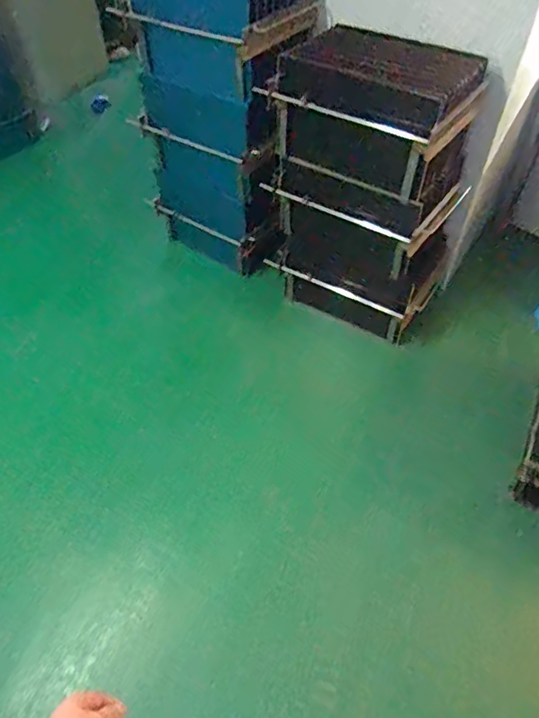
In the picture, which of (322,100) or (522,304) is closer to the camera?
(322,100)

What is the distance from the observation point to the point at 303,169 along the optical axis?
177.6 centimetres

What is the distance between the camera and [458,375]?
2406mm

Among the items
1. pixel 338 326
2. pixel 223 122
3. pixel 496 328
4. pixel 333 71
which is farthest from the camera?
pixel 496 328

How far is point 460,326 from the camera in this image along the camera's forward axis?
2430 mm

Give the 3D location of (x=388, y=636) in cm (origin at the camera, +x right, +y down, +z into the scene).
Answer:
(30.2, 70.2, 128.4)

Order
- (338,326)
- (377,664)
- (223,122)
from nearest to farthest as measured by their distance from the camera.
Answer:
(377,664) < (223,122) < (338,326)

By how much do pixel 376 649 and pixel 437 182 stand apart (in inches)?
54.32

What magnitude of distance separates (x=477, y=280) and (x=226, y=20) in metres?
1.533

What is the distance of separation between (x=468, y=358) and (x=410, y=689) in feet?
5.069

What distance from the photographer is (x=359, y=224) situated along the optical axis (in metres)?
1.795

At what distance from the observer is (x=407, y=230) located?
1671 mm

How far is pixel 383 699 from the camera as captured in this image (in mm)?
1206

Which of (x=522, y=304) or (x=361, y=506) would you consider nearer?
(x=361, y=506)

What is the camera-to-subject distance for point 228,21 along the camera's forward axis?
5.031 feet

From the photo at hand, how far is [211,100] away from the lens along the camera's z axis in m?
1.777

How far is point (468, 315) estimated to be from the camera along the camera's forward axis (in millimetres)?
2407

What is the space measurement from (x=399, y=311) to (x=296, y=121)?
74.2 cm

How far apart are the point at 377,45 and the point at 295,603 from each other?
63.39 inches

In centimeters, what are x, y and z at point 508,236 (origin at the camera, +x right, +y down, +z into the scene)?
(105.7, -54.0, 224.0)

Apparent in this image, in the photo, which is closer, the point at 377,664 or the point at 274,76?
the point at 377,664

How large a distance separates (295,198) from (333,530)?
1.155 metres

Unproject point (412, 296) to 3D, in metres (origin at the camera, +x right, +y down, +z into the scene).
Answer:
(0.518, -0.226, 1.842)
